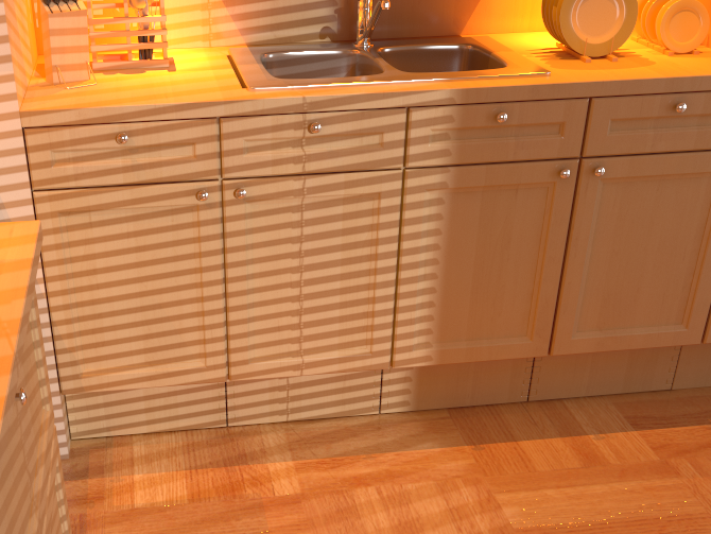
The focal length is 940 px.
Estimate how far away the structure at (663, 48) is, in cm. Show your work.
Edges: (634, 38), (694, 50)
Actual size ≈ 16.6 cm
Size in pixels = sqrt((694 - 634)^2 + (50 - 38)^2) = 61 px
Depth = focal length * actual size / size in pixels = 940 * 16.6 / 61 = 255.8 cm
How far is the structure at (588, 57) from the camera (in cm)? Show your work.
Edges: (560, 42), (614, 61)
Actual size ≈ 15.1 cm
Size in pixels = sqrt((614 - 560)^2 + (61 - 42)^2) = 57 px
Depth = focal length * actual size / size in pixels = 940 * 15.1 / 57 = 249.0 cm
